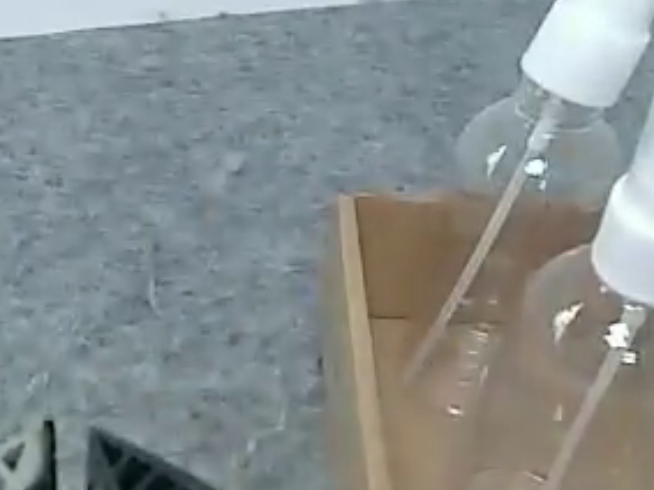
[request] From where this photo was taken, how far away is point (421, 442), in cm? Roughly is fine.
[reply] 35 cm
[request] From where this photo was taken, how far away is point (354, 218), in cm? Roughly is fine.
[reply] 35 cm
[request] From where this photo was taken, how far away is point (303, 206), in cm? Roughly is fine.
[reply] 44 cm
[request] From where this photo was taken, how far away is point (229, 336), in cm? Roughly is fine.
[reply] 38 cm
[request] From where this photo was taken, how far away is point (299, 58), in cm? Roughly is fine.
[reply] 52 cm
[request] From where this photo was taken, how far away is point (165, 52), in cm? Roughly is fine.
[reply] 51 cm
